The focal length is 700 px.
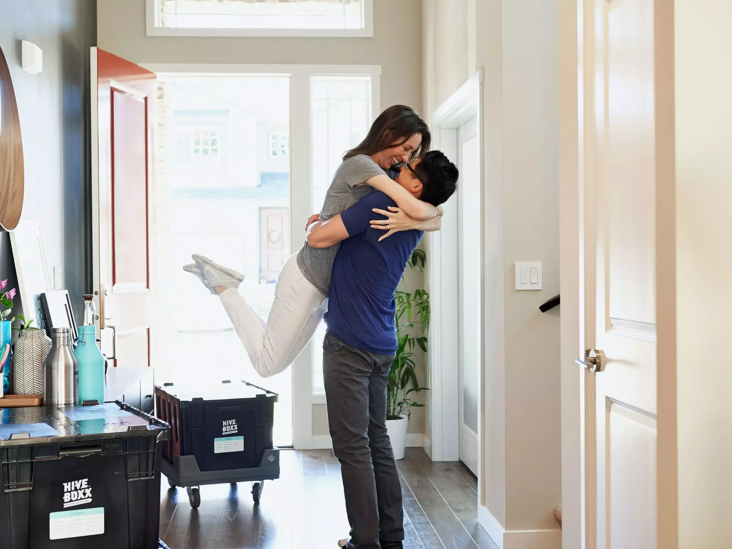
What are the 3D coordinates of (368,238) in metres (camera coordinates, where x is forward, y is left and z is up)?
(2.32, -0.01, 0.12)

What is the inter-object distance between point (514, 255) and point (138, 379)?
1.63 m

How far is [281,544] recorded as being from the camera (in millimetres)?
2822

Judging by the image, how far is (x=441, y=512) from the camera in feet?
10.6

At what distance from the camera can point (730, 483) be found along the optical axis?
127cm

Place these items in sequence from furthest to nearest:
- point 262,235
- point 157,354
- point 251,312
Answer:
point 262,235, point 157,354, point 251,312

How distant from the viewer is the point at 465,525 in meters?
3.05

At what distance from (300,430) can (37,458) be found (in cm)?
272

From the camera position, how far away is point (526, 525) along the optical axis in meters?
2.81

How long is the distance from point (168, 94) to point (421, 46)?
1.93 meters

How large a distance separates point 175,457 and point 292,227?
5.42 ft

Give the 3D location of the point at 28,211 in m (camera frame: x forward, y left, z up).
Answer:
(3.06, 1.48, 0.28)

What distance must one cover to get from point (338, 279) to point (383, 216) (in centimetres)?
28

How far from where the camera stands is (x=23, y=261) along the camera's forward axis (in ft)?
9.26

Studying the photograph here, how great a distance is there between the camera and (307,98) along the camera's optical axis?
4.39 m

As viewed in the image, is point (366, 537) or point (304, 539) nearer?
point (366, 537)

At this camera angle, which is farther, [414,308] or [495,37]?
[414,308]

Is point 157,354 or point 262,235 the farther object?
point 262,235

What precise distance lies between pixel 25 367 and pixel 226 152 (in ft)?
24.0

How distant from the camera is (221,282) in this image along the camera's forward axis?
9.01 feet

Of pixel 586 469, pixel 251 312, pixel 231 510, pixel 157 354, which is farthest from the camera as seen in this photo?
pixel 157 354

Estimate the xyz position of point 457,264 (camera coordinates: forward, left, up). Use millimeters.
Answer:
(4160, -543, 62)

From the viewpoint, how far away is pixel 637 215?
1633mm
